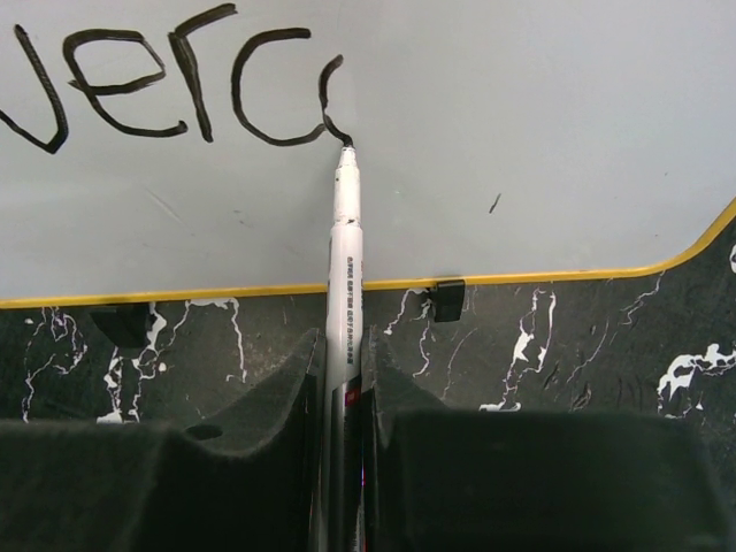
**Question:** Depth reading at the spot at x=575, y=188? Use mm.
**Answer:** Around 187 mm.

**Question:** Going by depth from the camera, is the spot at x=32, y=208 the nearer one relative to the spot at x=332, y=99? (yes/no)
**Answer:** No.

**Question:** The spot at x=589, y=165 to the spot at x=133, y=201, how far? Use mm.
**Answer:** Around 165 mm.

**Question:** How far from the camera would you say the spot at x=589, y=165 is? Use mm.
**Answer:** Around 178 mm.

